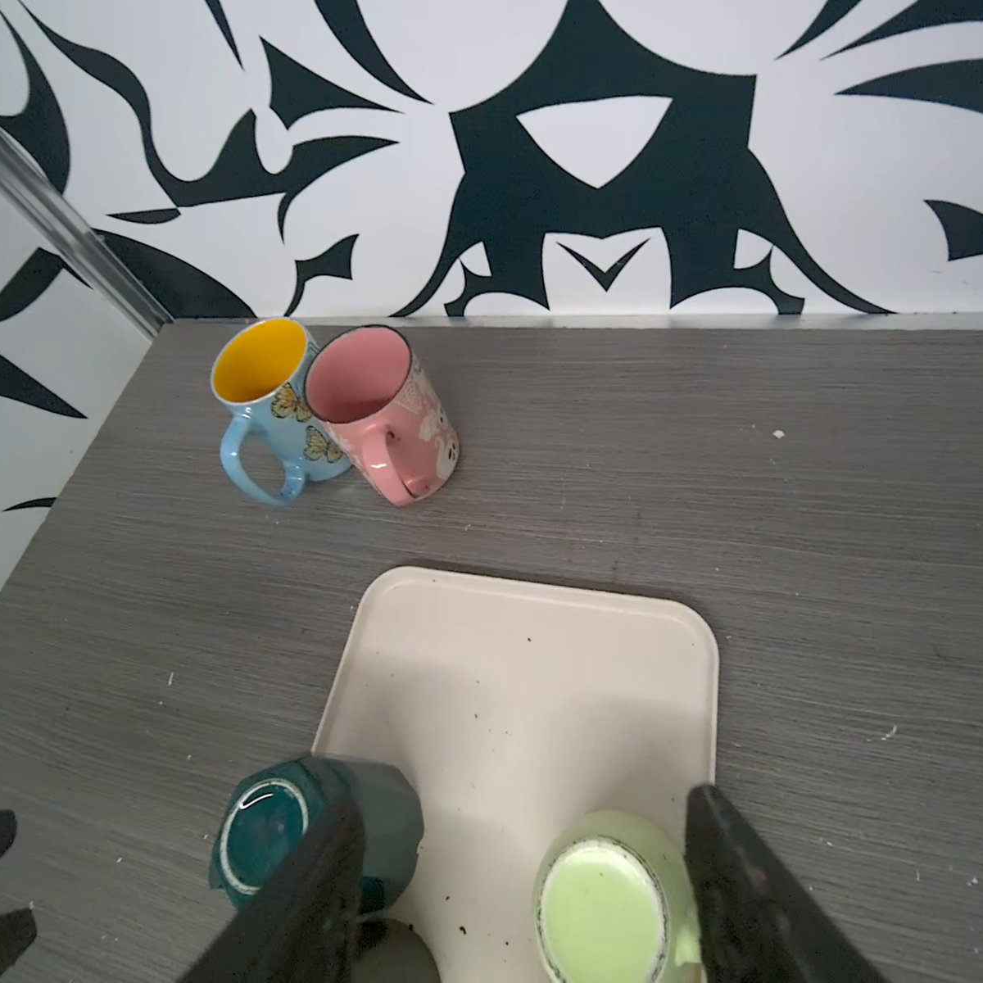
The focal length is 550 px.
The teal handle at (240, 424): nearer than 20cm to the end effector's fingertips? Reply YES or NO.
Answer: NO
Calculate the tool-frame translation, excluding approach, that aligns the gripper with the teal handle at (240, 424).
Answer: left: 21.4cm, then down: 5.8cm
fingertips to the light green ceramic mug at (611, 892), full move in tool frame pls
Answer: right: 4.0cm, then down: 16.3cm, then forward: 7.9cm
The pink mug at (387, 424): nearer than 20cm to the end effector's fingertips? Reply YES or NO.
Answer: NO
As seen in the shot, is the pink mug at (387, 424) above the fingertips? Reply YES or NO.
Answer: YES
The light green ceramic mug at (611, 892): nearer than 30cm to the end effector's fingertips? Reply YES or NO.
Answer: YES
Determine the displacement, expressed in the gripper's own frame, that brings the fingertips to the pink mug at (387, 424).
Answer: left: 9.2cm, then down: 4.6cm, then forward: 31.0cm
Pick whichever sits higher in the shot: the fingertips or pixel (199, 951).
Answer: the fingertips
